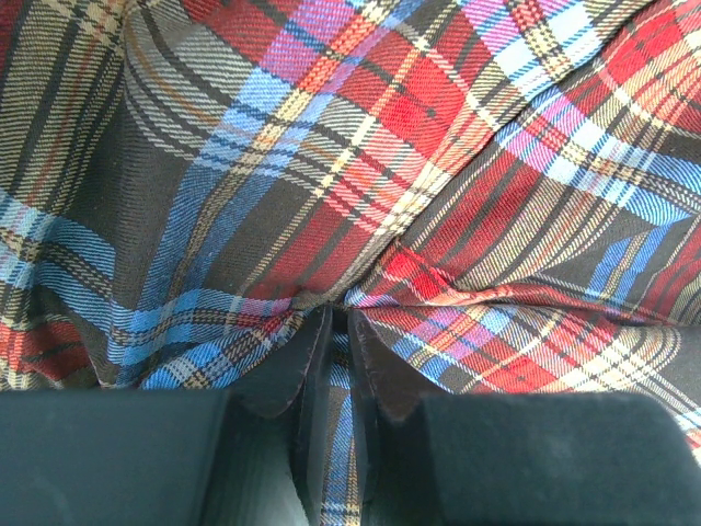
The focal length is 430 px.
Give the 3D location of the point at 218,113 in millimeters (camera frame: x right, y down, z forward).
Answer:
(-25, -31, 87)

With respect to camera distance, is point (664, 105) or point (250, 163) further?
point (664, 105)

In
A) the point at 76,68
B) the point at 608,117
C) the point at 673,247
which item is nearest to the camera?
the point at 76,68

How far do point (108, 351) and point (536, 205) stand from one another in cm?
13.0

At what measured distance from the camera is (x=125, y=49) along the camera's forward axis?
0.274 ft

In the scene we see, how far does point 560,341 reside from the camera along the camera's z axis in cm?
14.9

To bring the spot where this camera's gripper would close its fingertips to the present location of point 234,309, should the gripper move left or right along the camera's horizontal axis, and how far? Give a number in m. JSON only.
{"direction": "left", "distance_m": 0.030}

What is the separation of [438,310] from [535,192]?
4.8 cm

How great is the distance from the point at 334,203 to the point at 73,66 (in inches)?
2.59

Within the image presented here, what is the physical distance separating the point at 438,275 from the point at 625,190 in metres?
0.064

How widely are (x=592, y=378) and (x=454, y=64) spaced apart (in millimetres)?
118

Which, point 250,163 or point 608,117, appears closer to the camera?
point 250,163

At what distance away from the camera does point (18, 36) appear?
0.086 meters

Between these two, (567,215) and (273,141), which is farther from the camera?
(567,215)

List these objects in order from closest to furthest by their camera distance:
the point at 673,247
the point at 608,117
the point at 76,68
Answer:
the point at 76,68, the point at 608,117, the point at 673,247

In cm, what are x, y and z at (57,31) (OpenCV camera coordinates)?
(-5.8, -4.8, 8.7)

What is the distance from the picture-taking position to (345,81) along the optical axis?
0.096 metres

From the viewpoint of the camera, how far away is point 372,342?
110 millimetres

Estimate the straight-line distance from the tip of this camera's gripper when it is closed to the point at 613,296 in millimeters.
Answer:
101

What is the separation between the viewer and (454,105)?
111mm

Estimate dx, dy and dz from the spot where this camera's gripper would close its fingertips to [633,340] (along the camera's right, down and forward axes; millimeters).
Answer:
(108, 9, 6)

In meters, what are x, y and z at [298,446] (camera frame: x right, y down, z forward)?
(-0.007, 0.031, 0.074)

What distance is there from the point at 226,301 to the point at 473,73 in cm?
9.0

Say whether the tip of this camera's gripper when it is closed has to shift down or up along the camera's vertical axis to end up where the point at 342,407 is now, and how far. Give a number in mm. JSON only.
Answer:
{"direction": "down", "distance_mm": 29}

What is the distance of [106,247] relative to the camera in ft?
0.336

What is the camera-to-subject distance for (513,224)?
0.438ft

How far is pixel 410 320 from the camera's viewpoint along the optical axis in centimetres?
14.2
